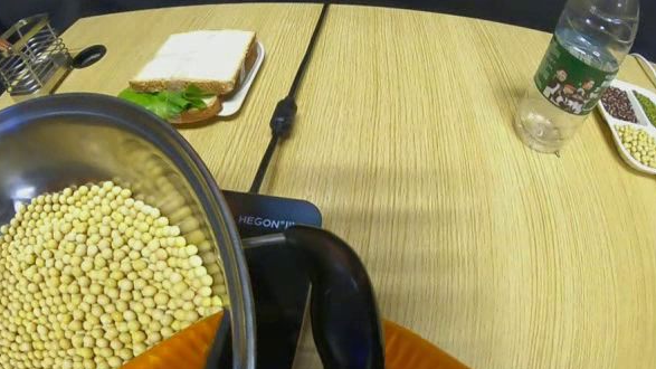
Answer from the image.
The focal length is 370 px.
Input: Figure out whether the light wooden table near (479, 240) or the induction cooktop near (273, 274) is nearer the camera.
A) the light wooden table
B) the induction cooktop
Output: B
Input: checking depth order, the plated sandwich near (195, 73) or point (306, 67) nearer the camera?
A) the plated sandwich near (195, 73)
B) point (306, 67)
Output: A
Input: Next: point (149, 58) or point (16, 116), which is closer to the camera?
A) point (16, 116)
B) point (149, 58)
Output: A
